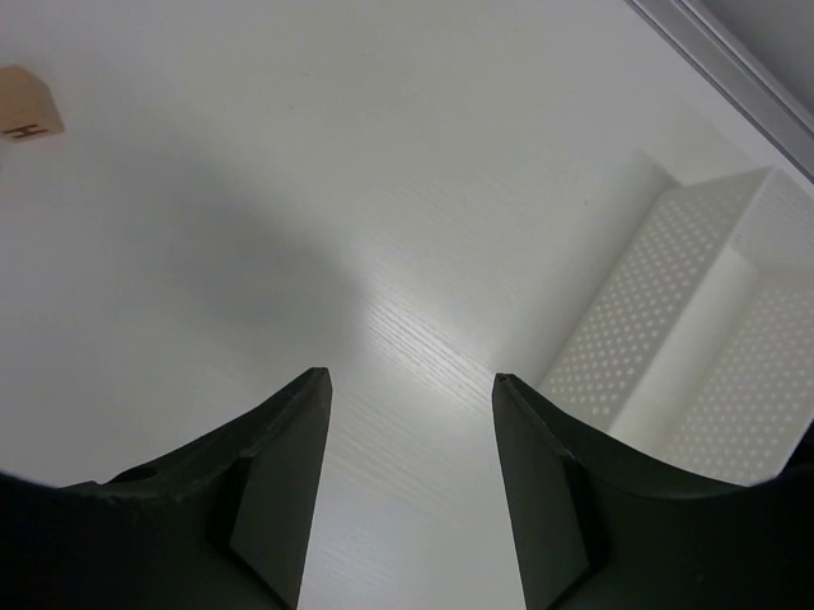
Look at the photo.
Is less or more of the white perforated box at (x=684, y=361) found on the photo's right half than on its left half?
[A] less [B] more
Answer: B
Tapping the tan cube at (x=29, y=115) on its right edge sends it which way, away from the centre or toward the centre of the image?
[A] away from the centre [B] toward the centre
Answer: A
